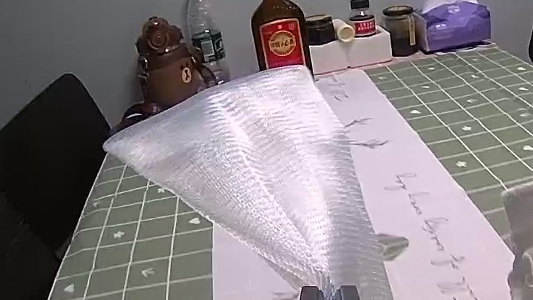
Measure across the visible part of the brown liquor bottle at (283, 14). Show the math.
Actual size ≈ 9.2 cm
Endpoints: (251, 19), (303, 12)
Size in the image = √((303 − 251)² + (19 − 12)²) = 52 px
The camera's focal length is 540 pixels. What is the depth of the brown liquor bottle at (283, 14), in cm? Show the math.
Distance = focal length × actual size / size in the image = 540 × 9.2 / 52 = 95.5 cm
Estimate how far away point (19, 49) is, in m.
1.005
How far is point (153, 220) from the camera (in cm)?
65.9
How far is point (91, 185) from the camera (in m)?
0.797
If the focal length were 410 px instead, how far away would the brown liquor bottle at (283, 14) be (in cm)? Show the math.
Distance = focal length × actual size / size in the image = 410 × 9.2 / 52 = 72.5 cm
